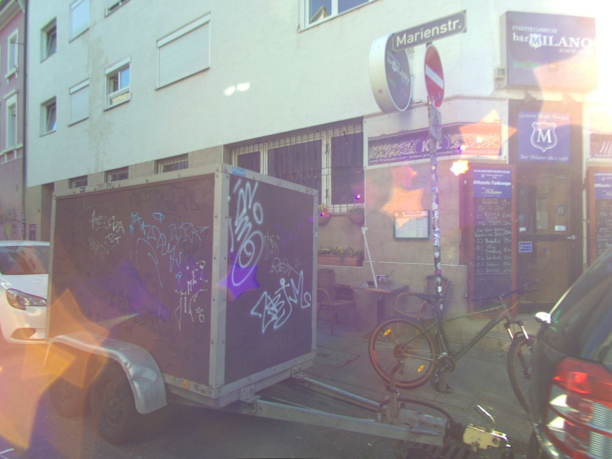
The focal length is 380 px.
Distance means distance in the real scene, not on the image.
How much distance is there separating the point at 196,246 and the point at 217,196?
370mm

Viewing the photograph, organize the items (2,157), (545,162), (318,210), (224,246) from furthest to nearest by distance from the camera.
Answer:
1. (2,157)
2. (545,162)
3. (318,210)
4. (224,246)

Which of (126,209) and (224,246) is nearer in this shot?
(224,246)

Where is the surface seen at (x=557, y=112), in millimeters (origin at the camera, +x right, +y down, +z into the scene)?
(3536, -1612, 5679)

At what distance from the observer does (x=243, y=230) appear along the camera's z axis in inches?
106

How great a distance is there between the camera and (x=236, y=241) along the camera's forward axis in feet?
8.54

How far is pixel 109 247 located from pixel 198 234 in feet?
3.46

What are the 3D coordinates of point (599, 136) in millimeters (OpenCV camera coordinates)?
(4158, -1283, 5765)

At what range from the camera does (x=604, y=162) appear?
5751 mm

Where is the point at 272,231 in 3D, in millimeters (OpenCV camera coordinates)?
(-266, 14, 2976)

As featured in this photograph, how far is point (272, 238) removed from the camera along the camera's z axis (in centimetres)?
301

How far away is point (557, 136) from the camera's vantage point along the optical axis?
18.7ft

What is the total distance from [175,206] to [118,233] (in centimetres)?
77

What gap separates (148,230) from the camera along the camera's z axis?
115 inches

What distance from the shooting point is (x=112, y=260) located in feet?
10.3

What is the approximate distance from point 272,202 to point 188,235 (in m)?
0.70

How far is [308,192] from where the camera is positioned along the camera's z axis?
345 cm

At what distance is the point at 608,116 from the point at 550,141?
0.91 metres

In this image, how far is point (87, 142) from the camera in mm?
11616

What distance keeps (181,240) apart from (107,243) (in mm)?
967

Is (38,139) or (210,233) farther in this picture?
(38,139)

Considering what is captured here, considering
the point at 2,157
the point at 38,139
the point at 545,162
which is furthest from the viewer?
the point at 2,157

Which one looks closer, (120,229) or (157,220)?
(157,220)
